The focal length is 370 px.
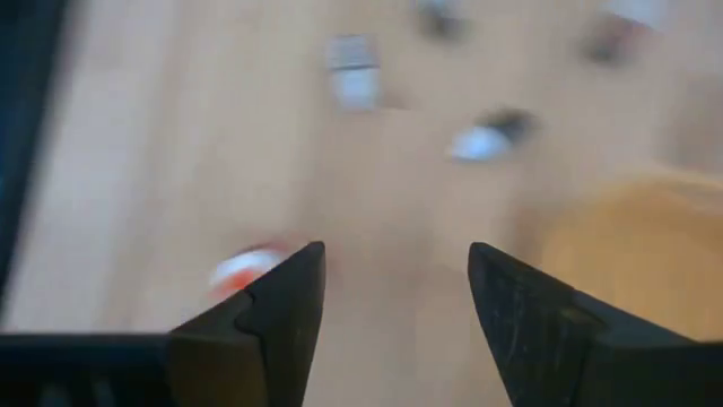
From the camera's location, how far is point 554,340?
0.066 meters

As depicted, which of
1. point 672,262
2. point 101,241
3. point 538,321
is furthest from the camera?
point 101,241

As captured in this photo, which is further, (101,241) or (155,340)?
(101,241)

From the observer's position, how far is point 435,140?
25.0 cm

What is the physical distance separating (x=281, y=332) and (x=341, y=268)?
180 millimetres

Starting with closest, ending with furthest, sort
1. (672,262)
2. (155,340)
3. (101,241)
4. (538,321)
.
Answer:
(155,340) → (538,321) → (672,262) → (101,241)

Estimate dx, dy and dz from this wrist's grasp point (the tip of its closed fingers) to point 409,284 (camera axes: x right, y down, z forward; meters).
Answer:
(0.021, 0.035, 0.133)

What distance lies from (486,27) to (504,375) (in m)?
0.241

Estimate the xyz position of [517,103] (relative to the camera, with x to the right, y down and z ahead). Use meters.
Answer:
(0.107, -0.068, 0.249)

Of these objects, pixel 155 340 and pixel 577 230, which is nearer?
pixel 155 340

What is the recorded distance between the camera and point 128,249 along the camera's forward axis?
0.256 meters

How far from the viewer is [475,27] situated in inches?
10.05

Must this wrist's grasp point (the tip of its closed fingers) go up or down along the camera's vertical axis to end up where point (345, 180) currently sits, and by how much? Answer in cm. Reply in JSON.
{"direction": "up", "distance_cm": 3.5}

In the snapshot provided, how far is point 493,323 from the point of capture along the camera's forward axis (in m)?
0.090

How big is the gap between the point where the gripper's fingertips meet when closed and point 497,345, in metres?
0.034

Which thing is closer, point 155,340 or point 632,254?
point 155,340

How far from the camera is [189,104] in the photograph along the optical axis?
264 mm

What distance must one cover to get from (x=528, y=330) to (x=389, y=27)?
23.9 cm

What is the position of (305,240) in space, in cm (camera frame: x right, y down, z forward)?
(-3.8, 2.5, 24.9)

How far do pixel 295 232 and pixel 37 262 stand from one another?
188 millimetres

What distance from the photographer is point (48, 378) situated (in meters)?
0.035

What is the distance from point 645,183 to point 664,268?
0.056 metres

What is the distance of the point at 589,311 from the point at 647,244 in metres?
0.223

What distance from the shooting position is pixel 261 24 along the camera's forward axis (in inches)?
10.47

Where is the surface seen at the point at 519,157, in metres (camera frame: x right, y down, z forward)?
(0.106, -0.031, 0.246)

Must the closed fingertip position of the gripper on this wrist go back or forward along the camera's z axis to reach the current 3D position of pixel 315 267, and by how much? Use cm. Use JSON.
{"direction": "back", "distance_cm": 2.0}

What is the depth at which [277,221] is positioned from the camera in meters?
0.252
